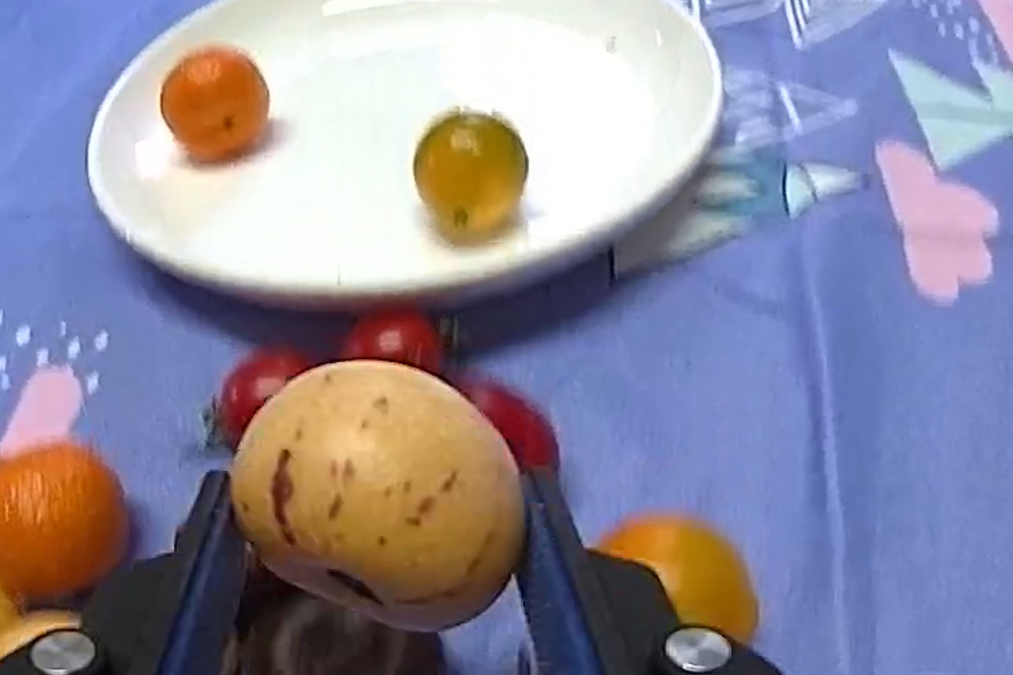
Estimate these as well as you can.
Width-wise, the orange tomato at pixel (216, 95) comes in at 4.2 cm.
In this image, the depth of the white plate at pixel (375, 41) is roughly 39.2 cm.
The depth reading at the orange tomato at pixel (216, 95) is 31.8 cm.
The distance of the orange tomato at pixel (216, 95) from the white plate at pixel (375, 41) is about 10.5 cm.
